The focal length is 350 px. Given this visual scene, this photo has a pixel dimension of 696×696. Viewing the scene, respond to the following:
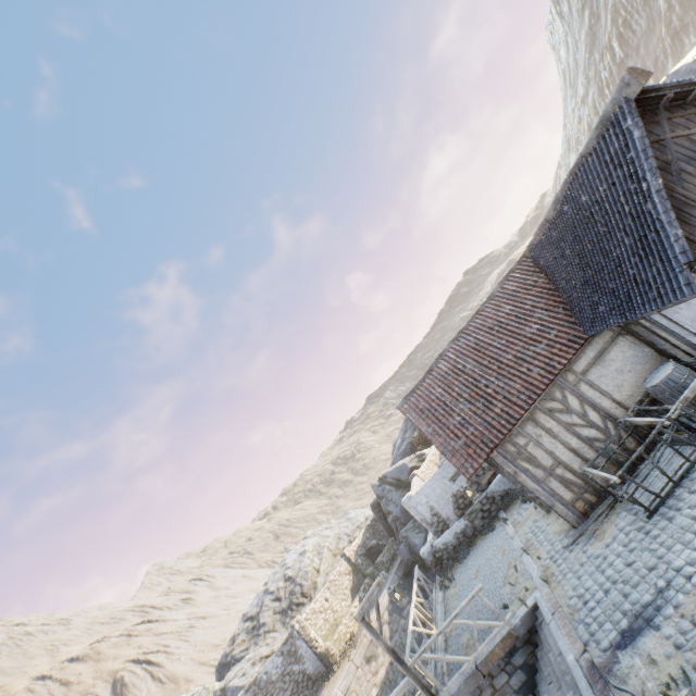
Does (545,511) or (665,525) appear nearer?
(665,525)

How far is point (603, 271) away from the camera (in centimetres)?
845

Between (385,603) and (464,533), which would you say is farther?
(385,603)

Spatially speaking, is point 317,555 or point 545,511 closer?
point 545,511

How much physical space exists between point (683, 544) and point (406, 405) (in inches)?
329

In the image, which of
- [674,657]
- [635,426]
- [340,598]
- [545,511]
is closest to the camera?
[674,657]

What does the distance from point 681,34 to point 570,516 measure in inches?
3519

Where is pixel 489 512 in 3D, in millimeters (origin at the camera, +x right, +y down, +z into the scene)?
(6248, 7253, 15320)

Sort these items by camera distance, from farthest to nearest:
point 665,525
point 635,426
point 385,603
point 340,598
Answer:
1. point 340,598
2. point 385,603
3. point 635,426
4. point 665,525

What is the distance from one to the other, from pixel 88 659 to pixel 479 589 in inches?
2804

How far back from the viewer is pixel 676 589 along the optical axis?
19.7 ft

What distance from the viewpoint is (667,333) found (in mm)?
8812

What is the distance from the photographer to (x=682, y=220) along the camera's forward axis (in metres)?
6.31

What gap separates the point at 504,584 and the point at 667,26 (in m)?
94.0

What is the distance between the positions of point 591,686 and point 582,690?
0.24 meters

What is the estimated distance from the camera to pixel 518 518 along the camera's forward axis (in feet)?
43.5

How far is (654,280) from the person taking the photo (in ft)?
21.9

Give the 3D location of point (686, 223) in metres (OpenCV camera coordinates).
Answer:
(6.12, -2.25, 6.29)

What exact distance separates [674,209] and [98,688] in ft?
232

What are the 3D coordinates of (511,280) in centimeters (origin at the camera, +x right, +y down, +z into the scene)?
(624, -259, 1327)

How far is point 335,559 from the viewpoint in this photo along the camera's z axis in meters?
31.0

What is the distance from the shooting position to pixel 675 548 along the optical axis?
6.57 meters

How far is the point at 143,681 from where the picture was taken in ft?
143
